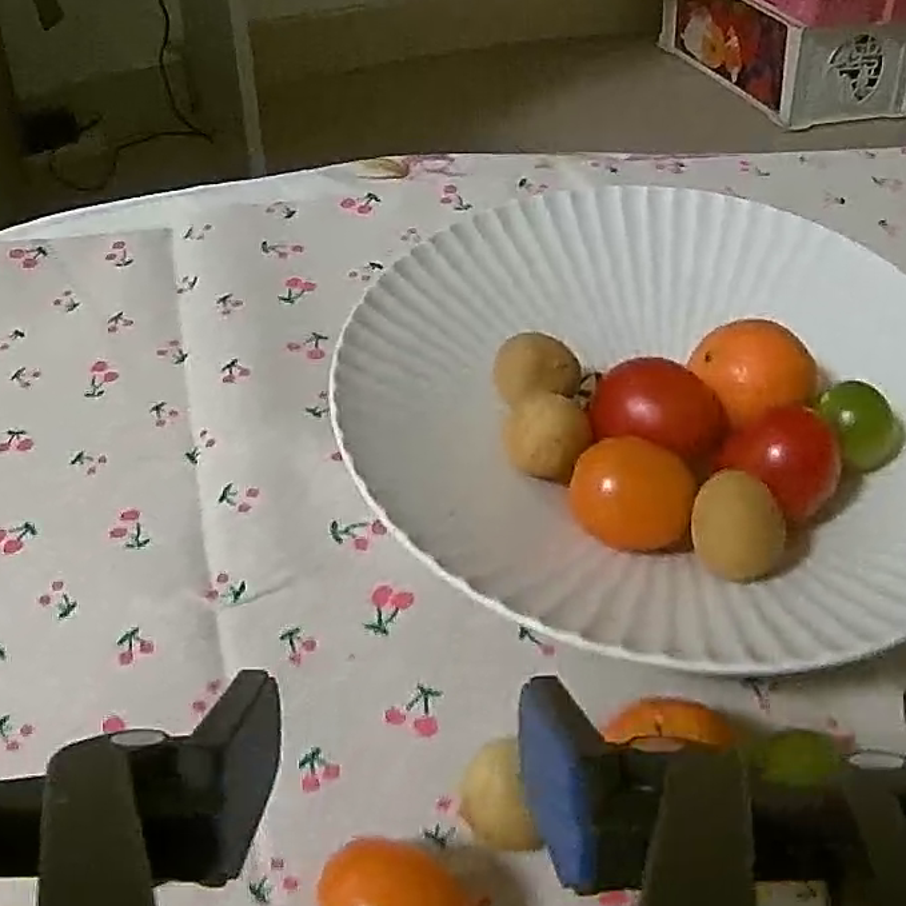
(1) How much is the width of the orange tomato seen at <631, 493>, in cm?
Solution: 3.4 centimeters
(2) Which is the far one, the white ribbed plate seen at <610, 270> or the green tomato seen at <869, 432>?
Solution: The white ribbed plate
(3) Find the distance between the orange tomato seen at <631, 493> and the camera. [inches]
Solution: 10.2 inches
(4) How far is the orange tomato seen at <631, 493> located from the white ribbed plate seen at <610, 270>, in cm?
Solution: 11.9 centimeters
